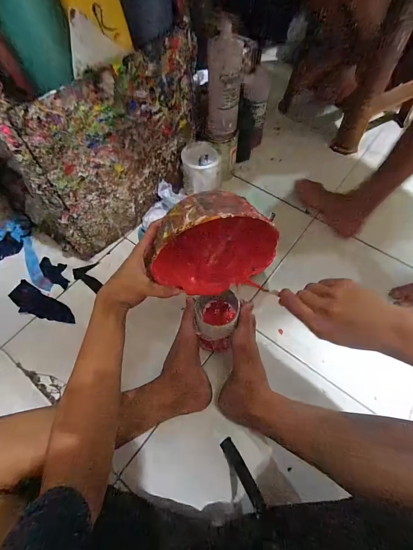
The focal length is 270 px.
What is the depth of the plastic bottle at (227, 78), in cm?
66.4
